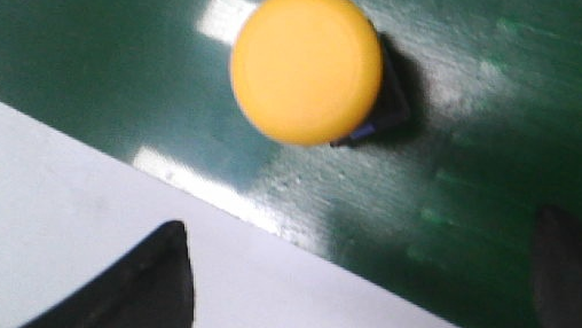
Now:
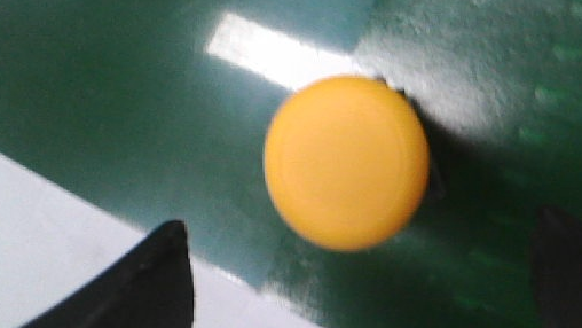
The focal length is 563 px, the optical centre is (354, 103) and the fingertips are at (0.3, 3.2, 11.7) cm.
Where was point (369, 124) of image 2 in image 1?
[326, 30]
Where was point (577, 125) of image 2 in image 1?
[535, 52]
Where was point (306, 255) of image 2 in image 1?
[282, 180]
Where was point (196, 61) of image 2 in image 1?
[174, 3]
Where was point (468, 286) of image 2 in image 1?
[434, 203]
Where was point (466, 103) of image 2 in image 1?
[431, 35]
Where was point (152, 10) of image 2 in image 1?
out of view
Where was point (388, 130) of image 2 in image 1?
[344, 36]
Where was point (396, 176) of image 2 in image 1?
[351, 76]
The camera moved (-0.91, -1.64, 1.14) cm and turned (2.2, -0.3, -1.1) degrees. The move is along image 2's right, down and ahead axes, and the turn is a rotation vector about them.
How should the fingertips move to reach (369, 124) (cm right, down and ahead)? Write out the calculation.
Match in image 1: (326, 30)
Lens distortion: small
Without the rotation = (326, 30) rotated by (-2.2, 0.3, 1.1) degrees = (330, 51)
Disparity in y = 51 − 124 = -73 px
Pixels from centre = 51 − 103 = -52 px
Depth = (focal length × move down − pixels from centre × move ahead) ÷ disparity = (563 × (-1.64) − (-52) × 1.14) ÷ (-73) = (-923.32 − (-59.28)) ÷ (-73) = -864.04 ÷ (-73) = 11.8 cm
Right of the camera = (x − centre x) × depth ÷ focal length = (369 − 354) × 11.8 ÷ 563 = 0.3 cm
Down from the camera = (y − centre y) × depth ÷ focal length = (124 − 103) × 11.8 ÷ 563 = 0.4 cm
From the fingertips = (right, down, depth) − fingertips = (0.3, 0.4, 11.8) − (0.3, 3.2, 11.7) = (0.0, -2.8, 0.1) cm
Between the fingers? no
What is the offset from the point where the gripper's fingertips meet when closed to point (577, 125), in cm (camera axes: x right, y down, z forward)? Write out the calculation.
Match in image 1: (535, 52)
Lens distortion: small
Without the rotation = (535, 52) rotated by (-2.2, 0.3, 1.1) degrees = (539, 77)
Disparity in y = 77 − 125 = -48 px
Pixels from centre = 77 − 103 = -26 px
Depth = (focal length × move down − pixels from centre × move ahead) ÷ disparity = (563 × (-1.64) − (-26) × 1.14) ÷ (-48) = (-923.32 − (-29.64)) ÷ (-48) = -893.68 ÷ (-48) = 18.6 cm
Right of the camera = (x − centre x) × depth ÷ focal length = (577 − 354) × 18.6 ÷ 563 = 7.4 cm
Down from the camera = (y − centre y) × depth ÷ focal length = (125 − 103) × 18.6 ÷ 563 = 0.7 cm
From the fingertips = (right, down, depth) − fingertips = (7.4, 0.7, 18.6) − (0.3, 3.2, 11.7) = (7.1, -2.5, 6.9) cm
Between the fingers? no
